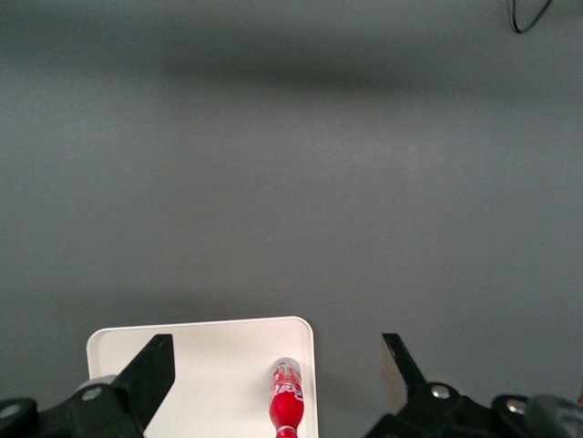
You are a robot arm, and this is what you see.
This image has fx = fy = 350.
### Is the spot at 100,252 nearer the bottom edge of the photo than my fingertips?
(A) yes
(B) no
(B) no

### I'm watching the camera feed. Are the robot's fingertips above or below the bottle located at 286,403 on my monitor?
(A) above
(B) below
(A) above

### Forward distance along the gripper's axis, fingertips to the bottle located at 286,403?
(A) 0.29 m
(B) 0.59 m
(A) 0.29 m

